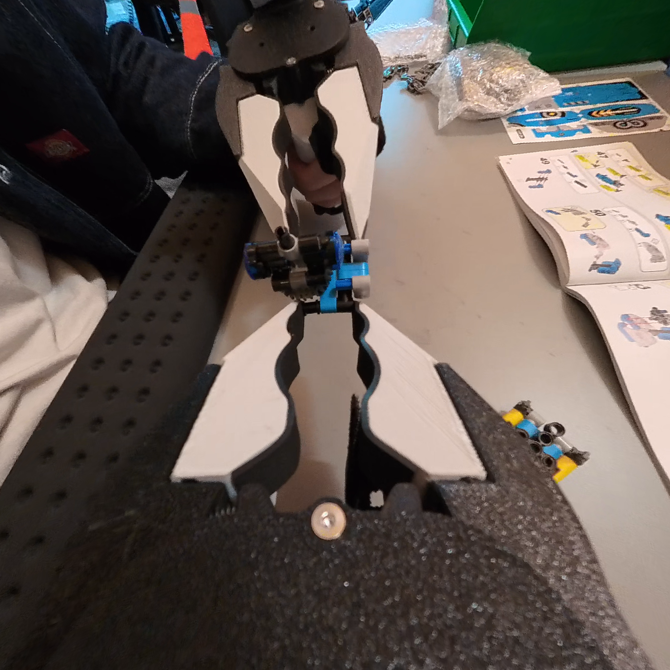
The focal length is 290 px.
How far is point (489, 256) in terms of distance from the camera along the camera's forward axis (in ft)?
0.836

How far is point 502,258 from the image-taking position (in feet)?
0.828

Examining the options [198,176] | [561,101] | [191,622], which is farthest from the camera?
[561,101]

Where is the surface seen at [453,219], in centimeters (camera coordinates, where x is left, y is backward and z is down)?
(-11.4, -28.4, -11.2)

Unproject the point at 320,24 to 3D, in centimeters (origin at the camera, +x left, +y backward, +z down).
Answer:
(0.8, -16.4, -17.6)

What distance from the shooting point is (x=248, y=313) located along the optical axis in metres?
0.251

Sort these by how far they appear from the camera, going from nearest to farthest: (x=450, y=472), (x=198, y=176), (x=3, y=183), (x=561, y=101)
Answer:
(x=450, y=472) → (x=3, y=183) → (x=198, y=176) → (x=561, y=101)

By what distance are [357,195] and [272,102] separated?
0.256 feet

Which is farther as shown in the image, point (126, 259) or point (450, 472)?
point (126, 259)

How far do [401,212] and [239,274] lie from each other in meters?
0.173

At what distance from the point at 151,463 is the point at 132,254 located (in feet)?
1.169

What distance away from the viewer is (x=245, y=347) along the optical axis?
10.1 centimetres

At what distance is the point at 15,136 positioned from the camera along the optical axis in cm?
23.3

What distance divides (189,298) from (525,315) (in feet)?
0.869

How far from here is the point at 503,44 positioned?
0.369 m

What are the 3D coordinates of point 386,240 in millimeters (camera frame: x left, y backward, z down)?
(-49, -278, -90)

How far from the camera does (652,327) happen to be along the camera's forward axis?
0.192 meters

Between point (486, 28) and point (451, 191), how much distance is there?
254 mm

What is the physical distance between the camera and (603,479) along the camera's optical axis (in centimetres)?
16.4

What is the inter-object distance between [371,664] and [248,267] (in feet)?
0.377

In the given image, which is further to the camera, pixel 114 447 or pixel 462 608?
pixel 114 447

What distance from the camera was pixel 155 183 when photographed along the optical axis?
0.337 meters
